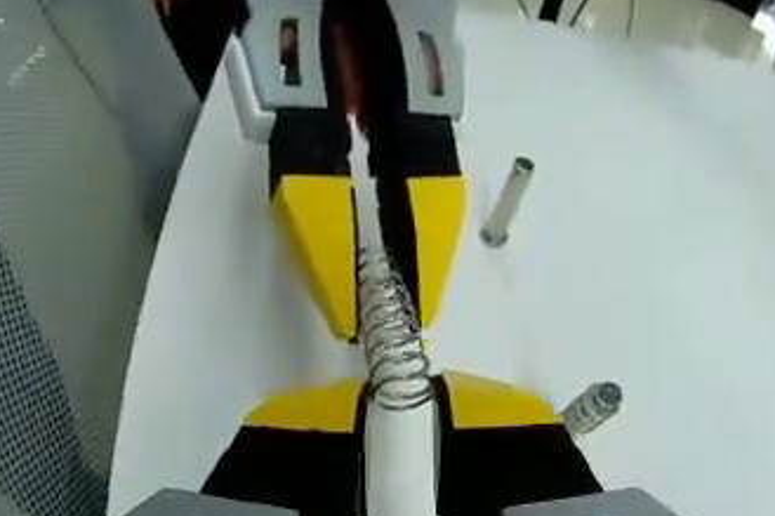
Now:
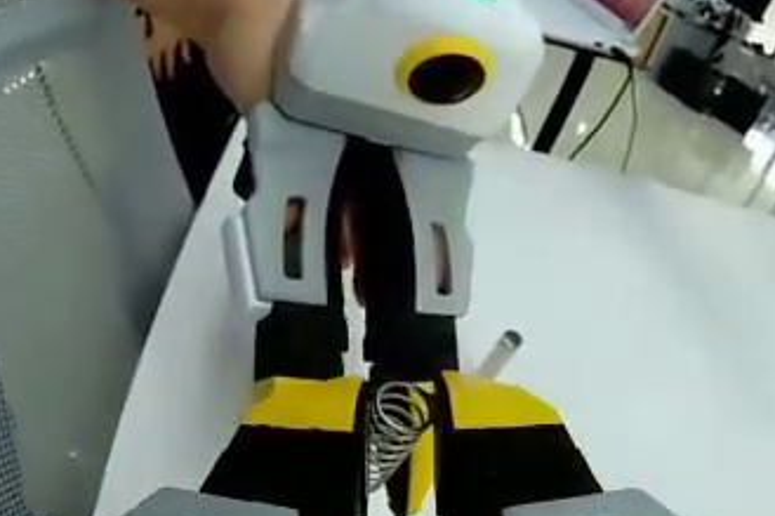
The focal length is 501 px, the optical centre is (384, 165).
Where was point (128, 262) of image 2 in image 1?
[139, 156]
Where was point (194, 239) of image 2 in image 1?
[203, 129]
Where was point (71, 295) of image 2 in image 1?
[85, 189]
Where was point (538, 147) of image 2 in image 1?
[542, 17]
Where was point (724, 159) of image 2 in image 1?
[737, 45]
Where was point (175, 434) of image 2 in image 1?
[198, 308]
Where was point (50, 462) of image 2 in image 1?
[77, 360]
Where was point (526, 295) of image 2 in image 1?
[540, 145]
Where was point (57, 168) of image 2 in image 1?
[59, 68]
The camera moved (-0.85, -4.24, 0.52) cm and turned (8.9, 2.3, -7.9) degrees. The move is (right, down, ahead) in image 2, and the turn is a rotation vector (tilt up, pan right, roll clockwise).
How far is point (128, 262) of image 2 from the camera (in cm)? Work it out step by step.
Same point in image 1: (139, 156)
Lens distortion: too large to triangulate
Depth ≈ 26.9 cm
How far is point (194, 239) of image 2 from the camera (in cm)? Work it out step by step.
Same point in image 1: (203, 129)
Lens distortion: too large to triangulate
Depth ≈ 32.5 cm
